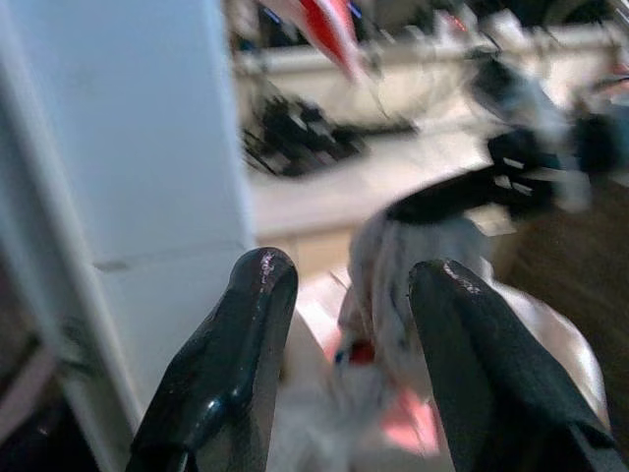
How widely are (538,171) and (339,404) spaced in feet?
0.84

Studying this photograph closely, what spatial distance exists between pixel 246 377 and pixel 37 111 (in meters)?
0.30

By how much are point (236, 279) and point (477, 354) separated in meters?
0.05

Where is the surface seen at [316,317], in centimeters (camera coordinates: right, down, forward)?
(-0.1, 9.9, 48.9)

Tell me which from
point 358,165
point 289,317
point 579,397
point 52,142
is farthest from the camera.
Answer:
point 358,165

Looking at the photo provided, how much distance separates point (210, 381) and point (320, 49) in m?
0.52

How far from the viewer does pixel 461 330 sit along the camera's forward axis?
0.237 feet

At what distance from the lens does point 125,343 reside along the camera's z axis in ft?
1.18

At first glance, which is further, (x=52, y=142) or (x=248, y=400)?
(x=52, y=142)

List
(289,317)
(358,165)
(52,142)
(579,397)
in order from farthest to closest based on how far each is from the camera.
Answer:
(358,165)
(52,142)
(289,317)
(579,397)

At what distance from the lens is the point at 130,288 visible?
1.135 ft

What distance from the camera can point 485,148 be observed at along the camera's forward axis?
0.27 meters

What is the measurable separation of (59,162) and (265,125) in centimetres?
57.6

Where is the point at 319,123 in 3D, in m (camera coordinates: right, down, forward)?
(0.004, -0.237, 0.846)

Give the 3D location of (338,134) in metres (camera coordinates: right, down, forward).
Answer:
(0.043, -0.214, 0.847)

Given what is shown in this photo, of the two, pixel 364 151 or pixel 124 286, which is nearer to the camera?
pixel 124 286

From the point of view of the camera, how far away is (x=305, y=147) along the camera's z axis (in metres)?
0.82

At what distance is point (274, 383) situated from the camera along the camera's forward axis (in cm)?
7.6

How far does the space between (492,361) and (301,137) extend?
31.29 inches

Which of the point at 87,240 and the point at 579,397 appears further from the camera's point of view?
the point at 87,240

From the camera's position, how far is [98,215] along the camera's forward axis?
1.030 feet

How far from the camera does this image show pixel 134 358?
0.37 metres

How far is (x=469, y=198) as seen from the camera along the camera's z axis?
0.29m
